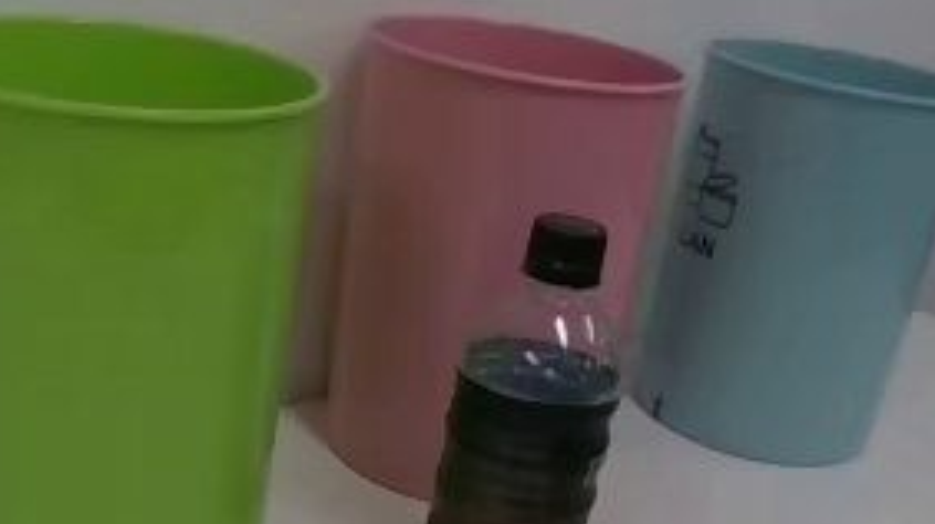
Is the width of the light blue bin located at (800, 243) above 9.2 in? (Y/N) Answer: N
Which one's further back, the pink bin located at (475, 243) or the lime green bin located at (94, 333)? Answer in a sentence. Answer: It would be the pink bin.
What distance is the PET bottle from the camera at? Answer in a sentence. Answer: I'd say 19.0 in.
